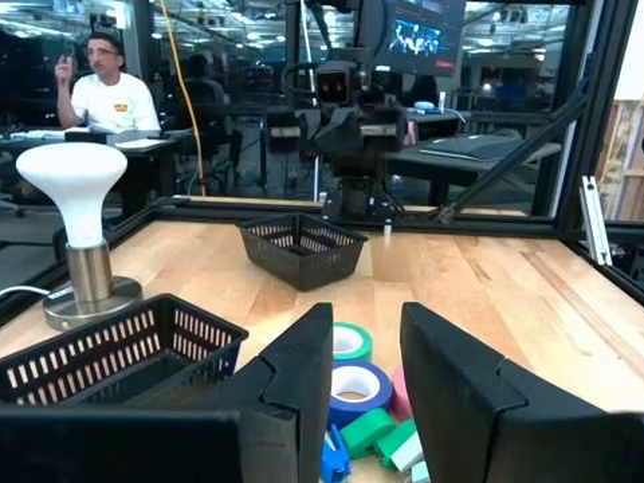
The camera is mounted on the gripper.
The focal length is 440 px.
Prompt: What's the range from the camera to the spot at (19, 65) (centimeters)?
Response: Around 326.6 centimeters

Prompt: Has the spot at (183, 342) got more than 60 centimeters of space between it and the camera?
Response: No

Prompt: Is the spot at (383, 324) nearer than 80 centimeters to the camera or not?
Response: Yes

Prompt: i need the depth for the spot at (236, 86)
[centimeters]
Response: Around 340.5 centimeters

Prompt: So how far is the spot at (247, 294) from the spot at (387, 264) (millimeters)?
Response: Around 212 millimeters

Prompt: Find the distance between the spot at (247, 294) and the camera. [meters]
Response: Around 0.531 meters

